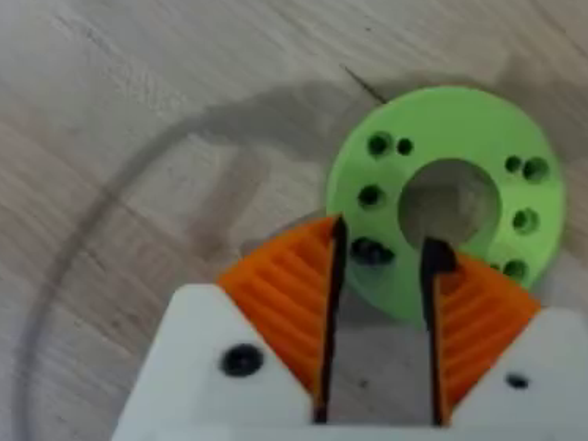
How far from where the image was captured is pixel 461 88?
7.77 inches

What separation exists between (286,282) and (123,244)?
0.09m

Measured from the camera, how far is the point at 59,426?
23.8 centimetres

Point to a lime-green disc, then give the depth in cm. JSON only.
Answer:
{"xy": [461, 120], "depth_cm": 19.7}

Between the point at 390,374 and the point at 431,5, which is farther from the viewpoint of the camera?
the point at 390,374

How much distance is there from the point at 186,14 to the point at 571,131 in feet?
0.50

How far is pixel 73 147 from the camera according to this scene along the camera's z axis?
223mm

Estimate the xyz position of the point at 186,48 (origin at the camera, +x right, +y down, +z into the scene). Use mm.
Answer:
(-38, -63, 216)

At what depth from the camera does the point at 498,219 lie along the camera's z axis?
204 millimetres

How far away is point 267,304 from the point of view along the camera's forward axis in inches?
6.44

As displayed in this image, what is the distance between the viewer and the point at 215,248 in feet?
0.74

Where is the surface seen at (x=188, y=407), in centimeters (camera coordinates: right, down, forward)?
(-2.2, 4.0, 12.7)

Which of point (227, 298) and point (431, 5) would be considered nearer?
point (227, 298)

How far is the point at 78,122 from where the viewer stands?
8.72 inches

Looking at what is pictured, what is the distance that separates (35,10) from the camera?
0.22m

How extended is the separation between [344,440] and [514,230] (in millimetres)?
123

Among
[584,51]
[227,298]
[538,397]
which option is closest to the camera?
[538,397]

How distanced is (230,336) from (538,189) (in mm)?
121
